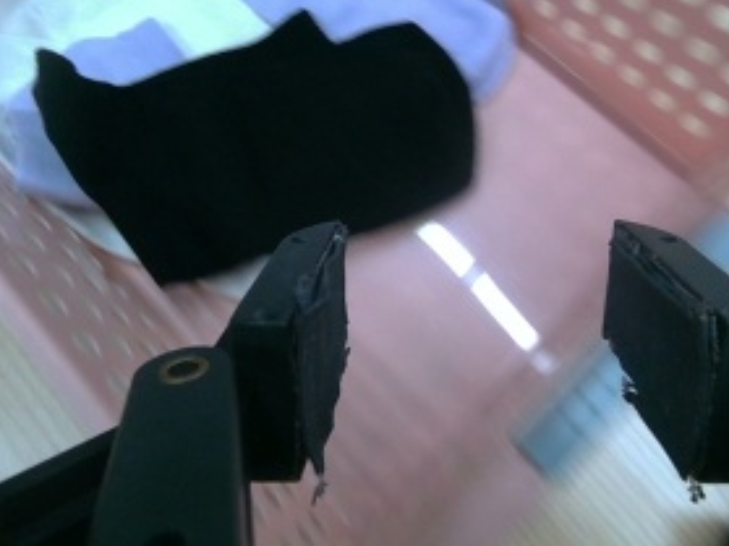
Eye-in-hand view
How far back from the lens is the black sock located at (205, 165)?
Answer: 21 cm
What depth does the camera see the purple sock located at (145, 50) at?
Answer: 24 cm
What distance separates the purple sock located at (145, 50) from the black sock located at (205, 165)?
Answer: 7 cm
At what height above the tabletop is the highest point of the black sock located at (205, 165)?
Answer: 4 cm
